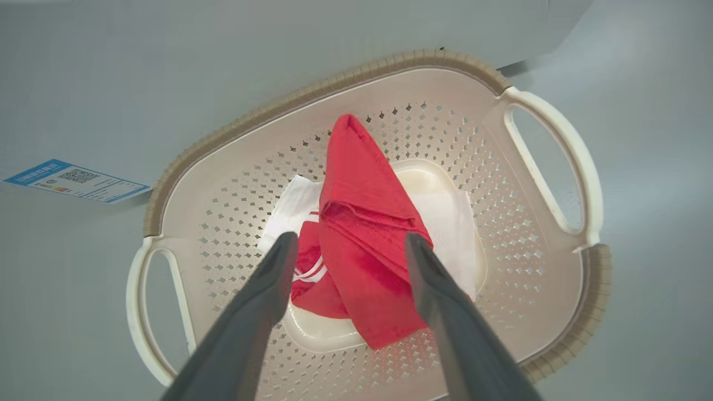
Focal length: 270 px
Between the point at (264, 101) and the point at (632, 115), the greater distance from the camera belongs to the point at (632, 115).
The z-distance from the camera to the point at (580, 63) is 363 millimeters.
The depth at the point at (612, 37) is 376 millimeters.
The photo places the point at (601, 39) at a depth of 373 millimeters.
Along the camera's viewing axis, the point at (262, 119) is 205 millimeters out.
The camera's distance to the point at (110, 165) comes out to 224 millimeters.
